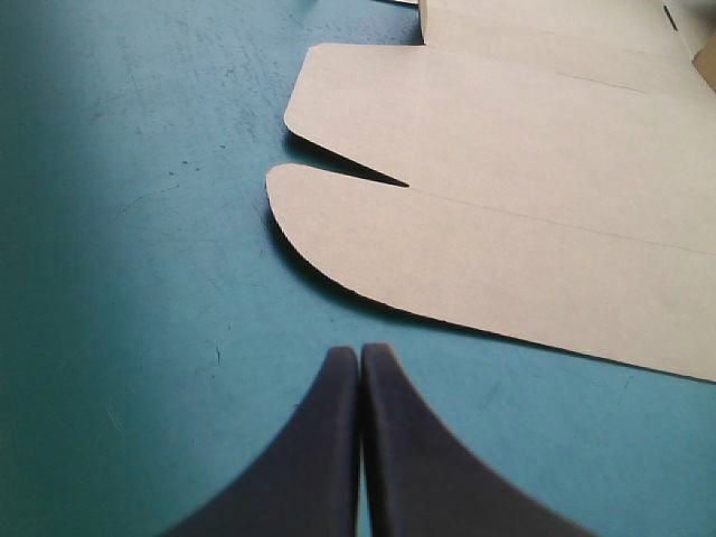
**Question:** Please determine how far apart the point at (530, 318) and the point at (208, 284) are. Measure in cm. Leave out the unit.
**Answer:** 19.0

**Question:** Please determine how far apart the point at (520, 175) and the point at (368, 305) are. Measure in cm. Leave out the unit.
**Answer:** 17.3

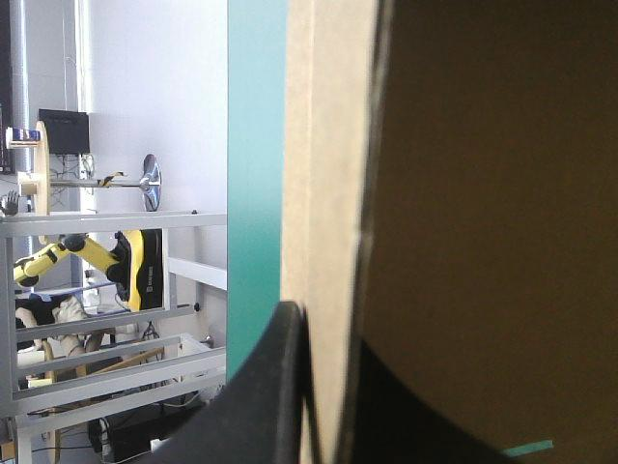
**Question:** Please determine how far apart the point at (268, 160) and the point at (202, 333) are. Measure in cm. Leave out the unit.
**Answer:** 301.2

**Question:** Please determine how far apart the point at (103, 19) and the point at (22, 14) are. Measure in cm. Leave out the unit.
**Answer:** 71.8

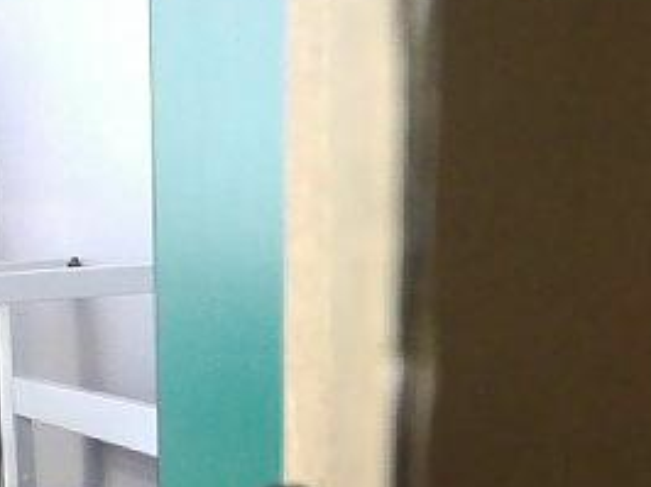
**Question:** Please determine how far apart the point at (11, 192) and the point at (184, 314) are. Measure in cm. Leave out the unit.
**Answer:** 319.7

**Question:** Please determine how far apart the point at (1, 126) and the point at (194, 275) are. Measure in cm. Leave out the unit.
**Answer:** 327.0

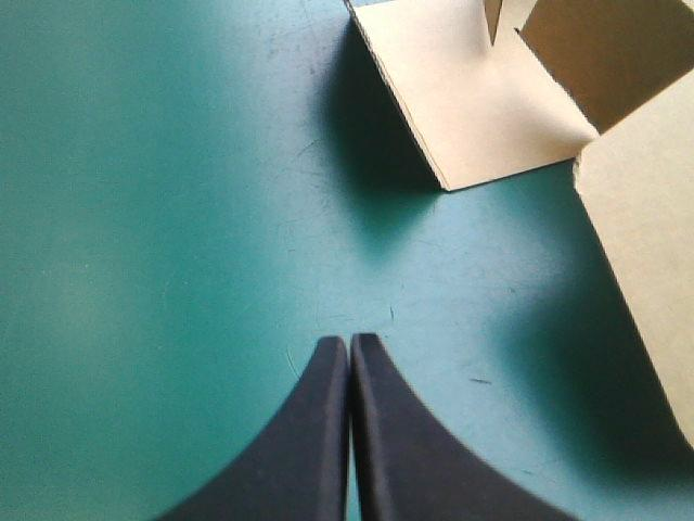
**Question:** Please determine how far apart the point at (162, 105) and the point at (434, 107) are. Measure in cm. Leave out the unit.
**Answer:** 17.8

**Question:** Please determine how far apart the point at (514, 243) and the point at (241, 272) are. Measure in cm. Leave out the unit.
**Answer:** 14.8

